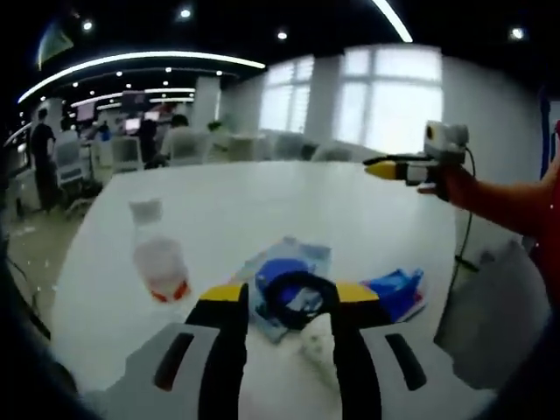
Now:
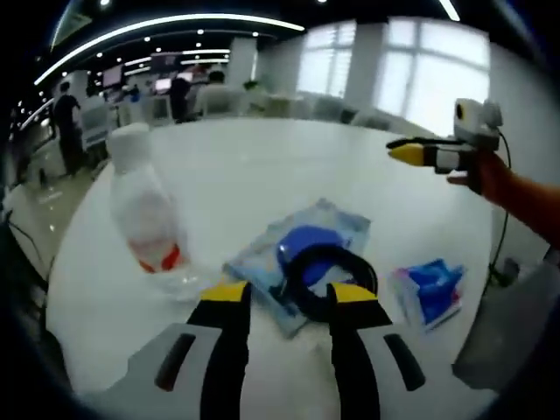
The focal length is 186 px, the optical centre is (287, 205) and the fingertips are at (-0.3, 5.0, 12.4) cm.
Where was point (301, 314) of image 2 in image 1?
[282, 325]
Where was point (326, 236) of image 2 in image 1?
[294, 265]
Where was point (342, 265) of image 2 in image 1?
[310, 287]
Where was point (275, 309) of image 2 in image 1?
[261, 323]
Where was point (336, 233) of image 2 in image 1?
[302, 262]
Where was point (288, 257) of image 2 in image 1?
[265, 283]
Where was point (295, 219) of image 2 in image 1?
[267, 254]
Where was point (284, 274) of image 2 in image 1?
[264, 297]
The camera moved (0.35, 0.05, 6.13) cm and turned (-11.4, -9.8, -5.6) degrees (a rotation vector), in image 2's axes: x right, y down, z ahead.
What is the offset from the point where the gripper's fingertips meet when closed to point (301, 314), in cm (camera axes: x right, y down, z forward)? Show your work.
Match in image 1: (282, 325)
Lens distortion: too large to triangulate
Depth ≈ 16.3 cm
Right of the camera ≈ 1.4 cm
Down from the camera ≈ 10.9 cm
From the fingertips = (right, down, depth) − fingertips = (1.4, 10.9, 16.3) − (-0.3, 5.0, 12.4) = (1.7, 5.9, 3.9) cm
Between the fingers? no
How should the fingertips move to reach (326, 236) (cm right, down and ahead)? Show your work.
Match in image 1: (294, 265)
Lens distortion: small
With the camera's turn undone = (294, 265) rotated by (11.4, 9.8, 5.6) degrees = (321, 229)
Parallax in y = 229 − 236 = -7 px, too small to triangulate
Depth ≈ 25.7 cm
Right of the camera ≈ 5.6 cm
Down from the camera ≈ 4.4 cm
From the fingertips = (right, down, depth) − fingertips = (5.6, 4.4, 25.7) − (-0.3, 5.0, 12.4) = (5.9, -0.6, 13.3) cm
Between the fingers? no
